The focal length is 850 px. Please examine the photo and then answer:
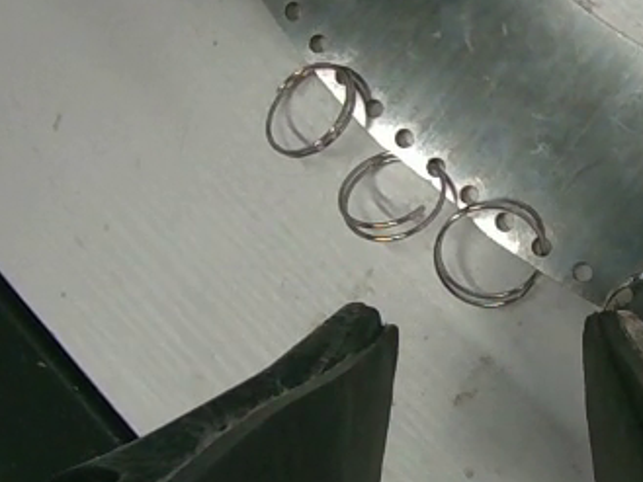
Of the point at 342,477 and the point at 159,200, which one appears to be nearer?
the point at 342,477

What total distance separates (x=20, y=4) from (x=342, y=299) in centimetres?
11.2

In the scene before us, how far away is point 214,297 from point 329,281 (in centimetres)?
3.1

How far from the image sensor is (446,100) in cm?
18.2

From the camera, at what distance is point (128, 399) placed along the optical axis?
0.756 ft

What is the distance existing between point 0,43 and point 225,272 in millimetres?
85

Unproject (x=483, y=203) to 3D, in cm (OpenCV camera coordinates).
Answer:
(3.5, -0.8, 18.1)

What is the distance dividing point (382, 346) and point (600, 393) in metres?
0.042

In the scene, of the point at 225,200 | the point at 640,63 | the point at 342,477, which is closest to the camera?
the point at 342,477

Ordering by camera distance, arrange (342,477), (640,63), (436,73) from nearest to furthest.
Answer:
(342,477) < (640,63) < (436,73)

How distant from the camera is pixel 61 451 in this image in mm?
241

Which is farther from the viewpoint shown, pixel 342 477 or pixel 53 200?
pixel 53 200

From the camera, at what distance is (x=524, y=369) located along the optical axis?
181 mm

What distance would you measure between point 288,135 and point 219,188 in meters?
0.022

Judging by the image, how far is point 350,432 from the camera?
0.384 ft

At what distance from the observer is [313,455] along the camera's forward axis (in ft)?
0.318

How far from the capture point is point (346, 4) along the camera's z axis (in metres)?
0.190

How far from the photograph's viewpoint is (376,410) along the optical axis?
14.3 centimetres

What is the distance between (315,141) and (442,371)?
0.059m

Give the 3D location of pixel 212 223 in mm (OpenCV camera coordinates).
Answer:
(-25, -4, 213)

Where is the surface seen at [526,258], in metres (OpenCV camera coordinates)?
(0.044, 0.004, 0.178)

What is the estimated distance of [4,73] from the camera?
0.772 feet

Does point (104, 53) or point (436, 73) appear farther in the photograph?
point (104, 53)
